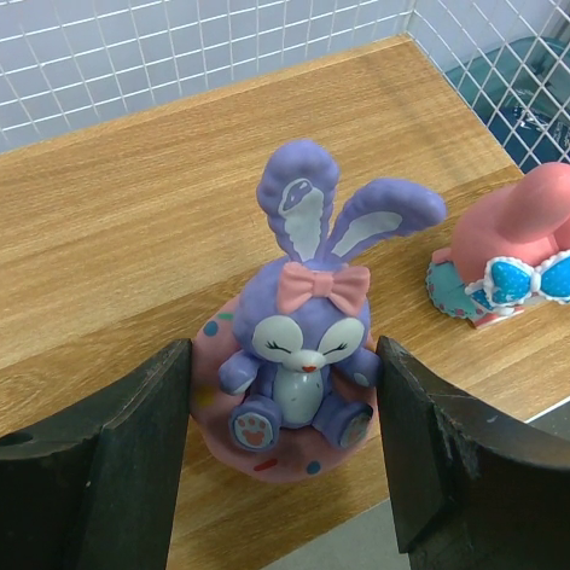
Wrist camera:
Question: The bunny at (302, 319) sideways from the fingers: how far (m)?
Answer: right by 0.005

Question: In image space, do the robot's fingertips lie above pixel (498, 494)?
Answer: yes

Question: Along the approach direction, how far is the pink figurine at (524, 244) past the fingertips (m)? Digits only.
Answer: 0.016

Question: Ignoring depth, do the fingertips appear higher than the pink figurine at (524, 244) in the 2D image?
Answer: no

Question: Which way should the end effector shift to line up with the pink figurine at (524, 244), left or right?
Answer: right

